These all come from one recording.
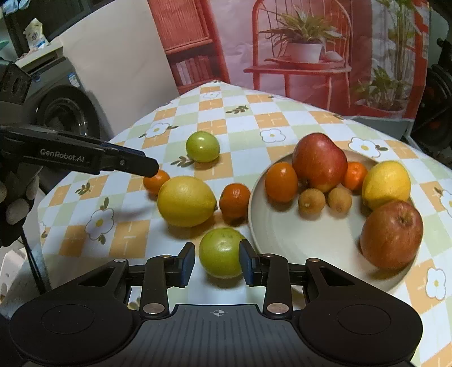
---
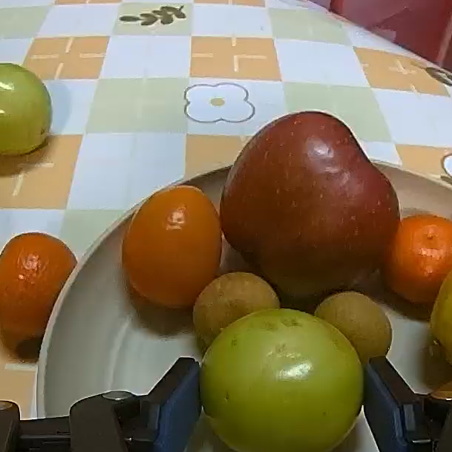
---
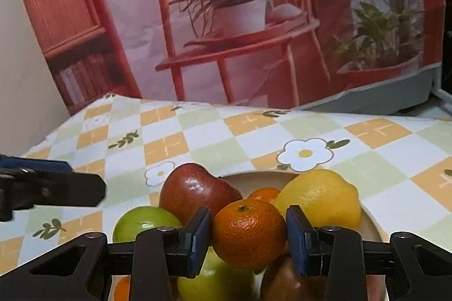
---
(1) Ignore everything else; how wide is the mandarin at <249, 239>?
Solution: 1.2 in
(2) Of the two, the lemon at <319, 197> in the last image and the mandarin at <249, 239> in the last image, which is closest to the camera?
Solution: the mandarin
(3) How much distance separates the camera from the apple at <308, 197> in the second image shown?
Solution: 6.9 in
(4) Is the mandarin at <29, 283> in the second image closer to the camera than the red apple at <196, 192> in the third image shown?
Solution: yes
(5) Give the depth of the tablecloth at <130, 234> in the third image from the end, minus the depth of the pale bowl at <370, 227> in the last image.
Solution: 2.0 in
